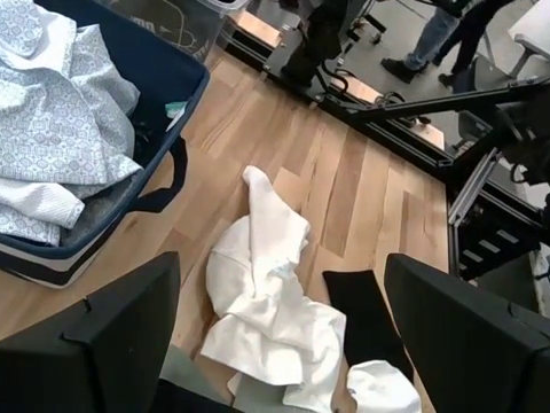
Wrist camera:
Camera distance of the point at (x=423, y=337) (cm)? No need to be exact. 9
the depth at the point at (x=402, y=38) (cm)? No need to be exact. 358
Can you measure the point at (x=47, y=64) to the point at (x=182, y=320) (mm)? 270
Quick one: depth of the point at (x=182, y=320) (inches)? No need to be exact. 15
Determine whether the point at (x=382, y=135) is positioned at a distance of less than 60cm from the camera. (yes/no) no
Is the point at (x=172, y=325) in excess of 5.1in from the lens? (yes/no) no
